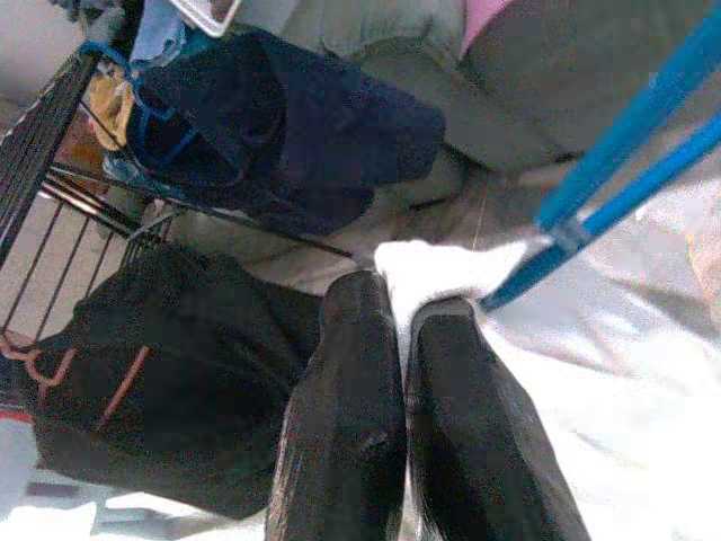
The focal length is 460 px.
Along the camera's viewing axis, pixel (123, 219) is 127.3 centimetres out.
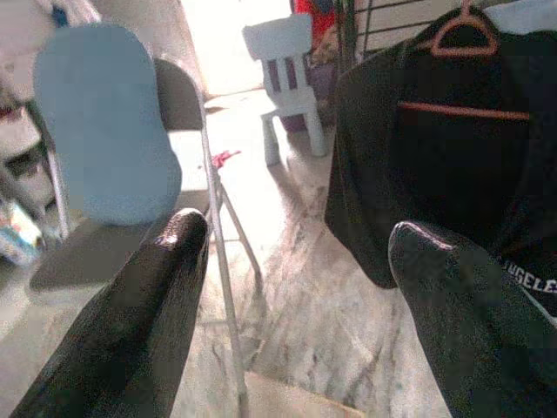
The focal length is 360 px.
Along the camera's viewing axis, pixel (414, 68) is 42.7 centimetres out.
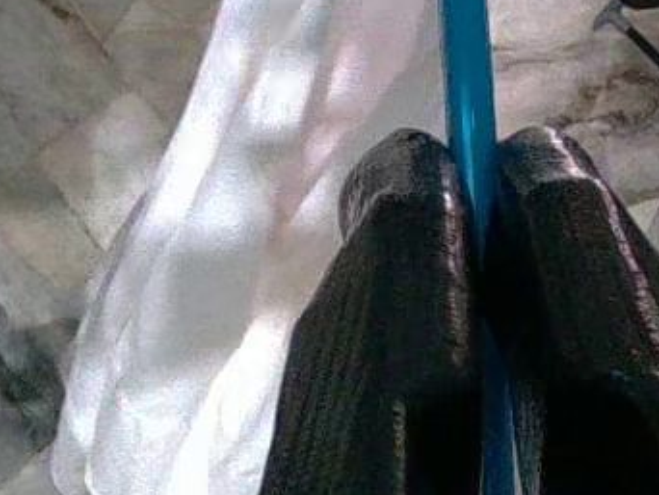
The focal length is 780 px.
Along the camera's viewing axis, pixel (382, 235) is 7.2 centimetres out.
